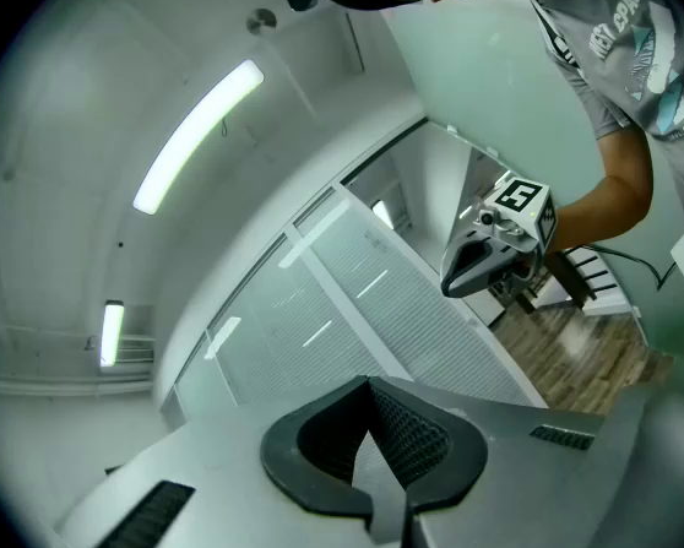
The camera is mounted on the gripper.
camera to the spot at pixel (511, 315) distance pls
Answer in a sentence.

That's 246.6 cm.

camera to the spot at pixel (248, 156) distance pls
Answer in a sentence.

That's 161.3 cm.

camera to the blinds at (372, 305) distance pls
Answer in a sentence.

That's 100.5 cm.

camera to the spot at pixel (428, 286) distance pls
Answer in a sentence.

That's 90.6 cm.

